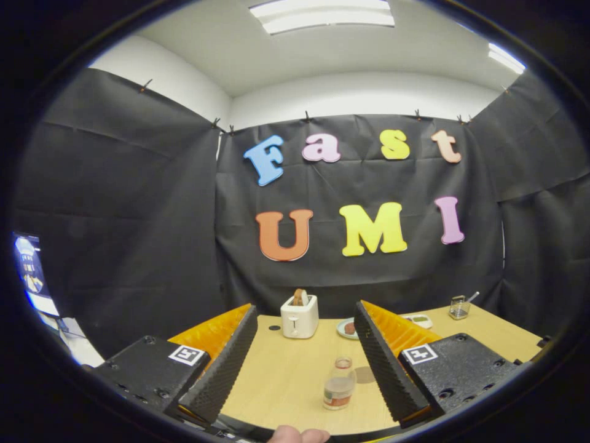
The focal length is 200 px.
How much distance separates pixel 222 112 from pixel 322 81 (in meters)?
1.179

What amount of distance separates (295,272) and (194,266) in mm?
541

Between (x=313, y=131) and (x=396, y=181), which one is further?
(x=313, y=131)

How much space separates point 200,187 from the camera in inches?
41.61

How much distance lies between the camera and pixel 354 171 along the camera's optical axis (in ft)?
3.535

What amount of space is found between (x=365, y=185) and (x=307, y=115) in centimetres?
76.0

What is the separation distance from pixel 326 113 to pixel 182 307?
1.810m

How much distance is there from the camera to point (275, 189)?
115.7 centimetres

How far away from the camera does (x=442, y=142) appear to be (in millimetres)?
957

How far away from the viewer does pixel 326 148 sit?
1.150 meters

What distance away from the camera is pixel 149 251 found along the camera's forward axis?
2.319ft

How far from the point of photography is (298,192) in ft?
3.682

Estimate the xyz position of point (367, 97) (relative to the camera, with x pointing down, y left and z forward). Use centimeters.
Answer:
(-130.8, -63.9, 136.8)

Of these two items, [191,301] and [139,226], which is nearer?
[139,226]

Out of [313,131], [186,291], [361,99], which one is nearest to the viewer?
[186,291]

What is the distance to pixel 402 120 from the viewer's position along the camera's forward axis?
3.551 feet

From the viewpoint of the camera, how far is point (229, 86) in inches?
70.42

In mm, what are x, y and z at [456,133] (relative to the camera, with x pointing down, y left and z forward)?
(-757, -1179, 927)

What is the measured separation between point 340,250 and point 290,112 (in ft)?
4.920

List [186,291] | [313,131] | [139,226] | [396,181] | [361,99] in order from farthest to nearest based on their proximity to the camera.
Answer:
[361,99] → [313,131] → [396,181] → [186,291] → [139,226]

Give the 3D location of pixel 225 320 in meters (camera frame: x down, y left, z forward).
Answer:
(0.077, 0.048, 0.114)

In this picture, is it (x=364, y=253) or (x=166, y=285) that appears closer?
(x=166, y=285)

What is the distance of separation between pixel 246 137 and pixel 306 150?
1.635 ft
